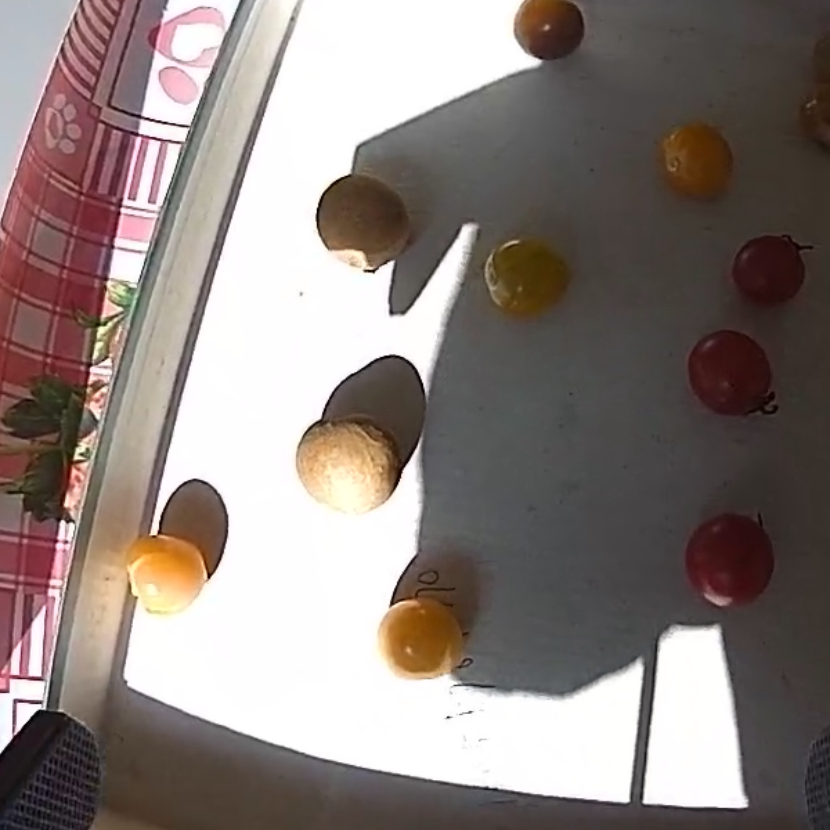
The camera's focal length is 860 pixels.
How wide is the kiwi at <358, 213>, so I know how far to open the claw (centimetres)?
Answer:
2.7
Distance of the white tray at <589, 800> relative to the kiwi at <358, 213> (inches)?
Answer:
6.5
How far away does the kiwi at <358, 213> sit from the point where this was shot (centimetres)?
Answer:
22.0
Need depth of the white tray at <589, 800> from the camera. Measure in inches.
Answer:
8.1
